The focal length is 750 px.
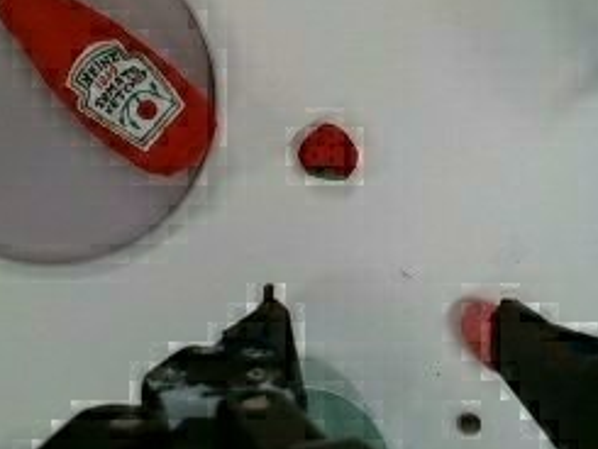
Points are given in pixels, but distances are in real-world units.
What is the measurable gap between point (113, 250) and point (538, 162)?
279 millimetres

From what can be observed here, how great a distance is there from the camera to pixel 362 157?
0.49m

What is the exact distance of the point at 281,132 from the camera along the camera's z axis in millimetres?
483

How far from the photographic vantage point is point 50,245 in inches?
18.59

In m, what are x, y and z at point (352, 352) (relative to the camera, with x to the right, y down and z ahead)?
(0.034, 0.082, 0.488)

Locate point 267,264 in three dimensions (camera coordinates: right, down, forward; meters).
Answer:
(-0.020, 0.026, 0.483)

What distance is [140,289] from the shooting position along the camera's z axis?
0.48 metres

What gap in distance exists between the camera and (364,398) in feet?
1.60

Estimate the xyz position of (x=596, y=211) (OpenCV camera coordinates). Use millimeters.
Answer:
(191, -9, 501)

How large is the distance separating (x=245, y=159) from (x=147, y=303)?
4.39 inches

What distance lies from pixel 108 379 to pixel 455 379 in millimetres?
221

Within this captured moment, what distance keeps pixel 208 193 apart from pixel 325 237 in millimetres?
81

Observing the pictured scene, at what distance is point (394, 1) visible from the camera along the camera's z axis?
19.28 inches

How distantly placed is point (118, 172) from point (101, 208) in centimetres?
2.6

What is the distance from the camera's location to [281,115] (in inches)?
19.01

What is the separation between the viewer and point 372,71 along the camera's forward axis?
1.602 feet

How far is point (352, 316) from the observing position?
488 millimetres

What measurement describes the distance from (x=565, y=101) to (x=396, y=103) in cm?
10.9
